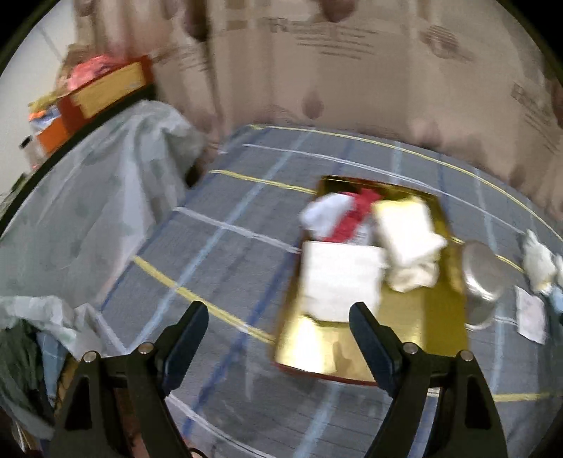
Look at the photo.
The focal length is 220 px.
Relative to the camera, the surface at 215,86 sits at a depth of 39.4 centimetres.
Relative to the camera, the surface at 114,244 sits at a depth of 56.7 centimetres.
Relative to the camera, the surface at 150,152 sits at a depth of 58.6 centimetres.
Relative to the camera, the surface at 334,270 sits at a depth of 18.4 centimetres.
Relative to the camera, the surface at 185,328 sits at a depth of 8.2 centimetres.
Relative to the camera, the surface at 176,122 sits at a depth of 61.0 centimetres.
